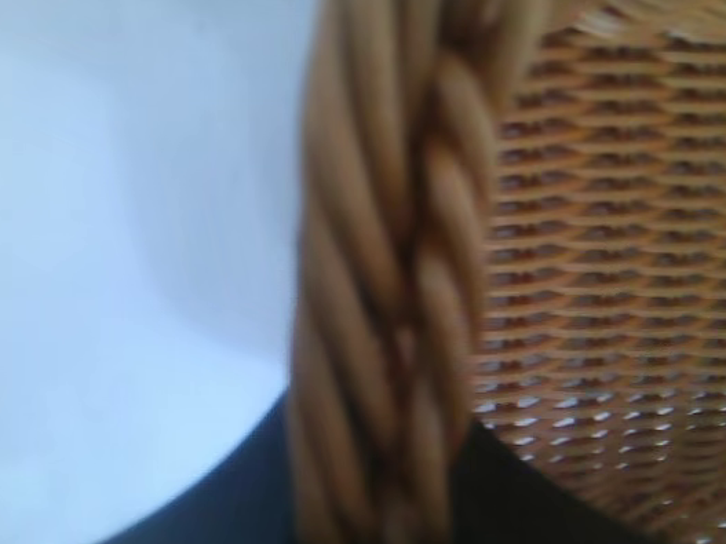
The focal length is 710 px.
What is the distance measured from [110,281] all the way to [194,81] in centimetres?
5.3

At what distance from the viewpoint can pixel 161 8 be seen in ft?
0.52

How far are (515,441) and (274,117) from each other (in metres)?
0.12

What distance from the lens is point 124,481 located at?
19.6 cm

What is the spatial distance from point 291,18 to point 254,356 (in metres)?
0.09

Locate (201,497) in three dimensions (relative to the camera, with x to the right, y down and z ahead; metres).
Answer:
(-0.017, 0.024, 0.075)

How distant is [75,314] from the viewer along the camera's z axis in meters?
0.18

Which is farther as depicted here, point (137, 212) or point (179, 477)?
point (179, 477)

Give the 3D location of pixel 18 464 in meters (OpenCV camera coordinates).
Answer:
(-0.088, 0.050, 0.187)

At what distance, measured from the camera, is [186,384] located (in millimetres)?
191

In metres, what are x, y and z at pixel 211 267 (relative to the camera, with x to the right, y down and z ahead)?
(-0.038, -0.001, 0.181)

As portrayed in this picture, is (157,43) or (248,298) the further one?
(248,298)

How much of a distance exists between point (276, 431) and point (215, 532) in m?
0.03

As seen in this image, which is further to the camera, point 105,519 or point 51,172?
point 105,519

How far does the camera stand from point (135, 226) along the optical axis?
0.17 metres

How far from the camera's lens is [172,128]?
0.17m

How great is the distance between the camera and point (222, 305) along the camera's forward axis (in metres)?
0.18

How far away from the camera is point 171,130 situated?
168 millimetres

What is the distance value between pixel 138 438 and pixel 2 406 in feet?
0.11

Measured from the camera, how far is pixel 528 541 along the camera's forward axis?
0.06 meters

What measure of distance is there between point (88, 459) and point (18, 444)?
0.69 inches
